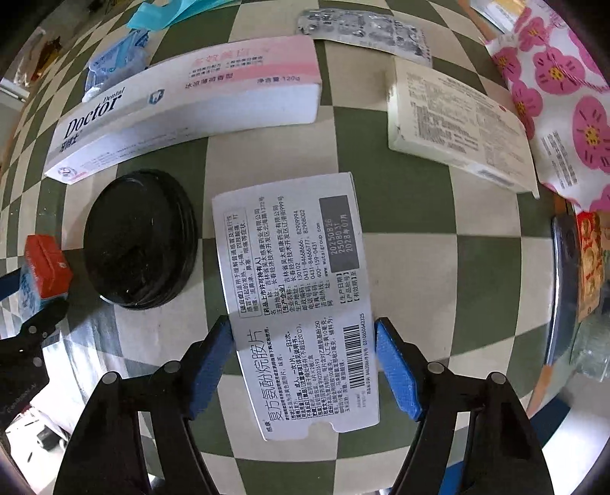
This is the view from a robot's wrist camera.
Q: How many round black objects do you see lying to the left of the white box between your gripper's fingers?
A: One
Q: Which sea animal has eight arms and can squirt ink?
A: An octopus
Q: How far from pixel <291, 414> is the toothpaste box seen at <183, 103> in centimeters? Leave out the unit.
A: 18
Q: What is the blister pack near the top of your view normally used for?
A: Holding pills or capsules
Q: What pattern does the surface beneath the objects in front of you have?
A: A green and cream check
